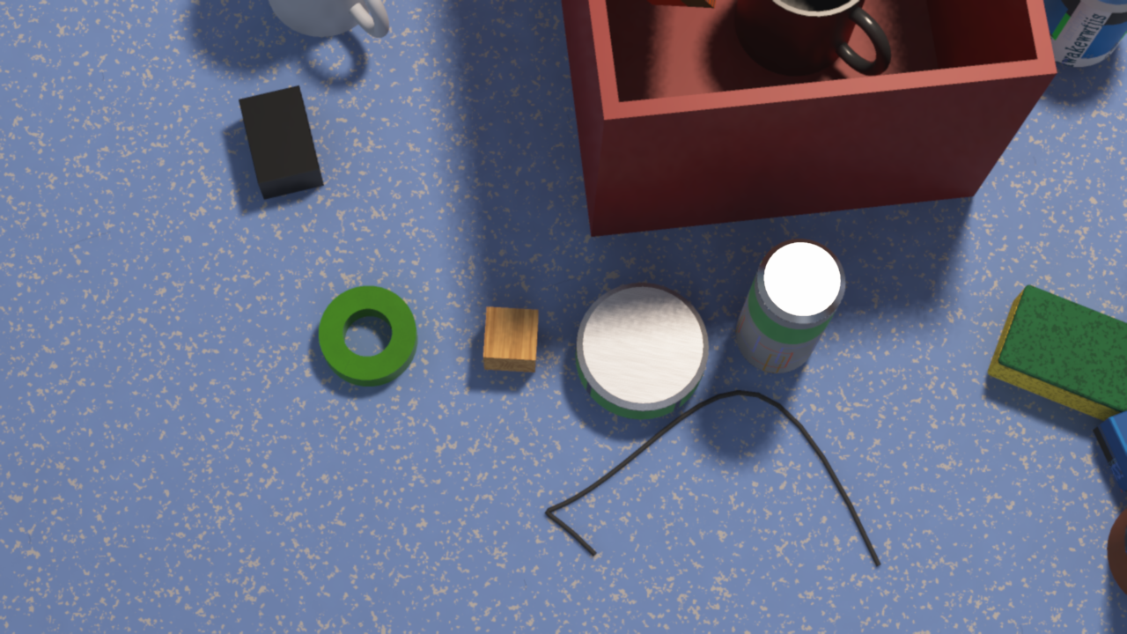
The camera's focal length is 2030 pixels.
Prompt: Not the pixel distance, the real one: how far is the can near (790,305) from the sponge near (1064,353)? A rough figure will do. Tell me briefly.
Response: ~0.2 m

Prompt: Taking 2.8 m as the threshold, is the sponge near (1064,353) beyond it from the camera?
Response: No

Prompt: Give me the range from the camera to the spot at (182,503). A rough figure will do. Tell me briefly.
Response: It's about 1.3 m away.

